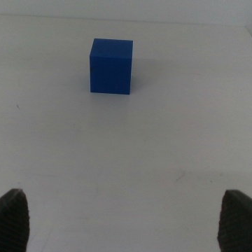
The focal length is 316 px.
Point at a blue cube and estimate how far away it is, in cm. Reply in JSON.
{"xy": [112, 66], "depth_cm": 38.5}
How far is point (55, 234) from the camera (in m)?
0.253
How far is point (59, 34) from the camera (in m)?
0.563
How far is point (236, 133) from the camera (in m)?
0.362
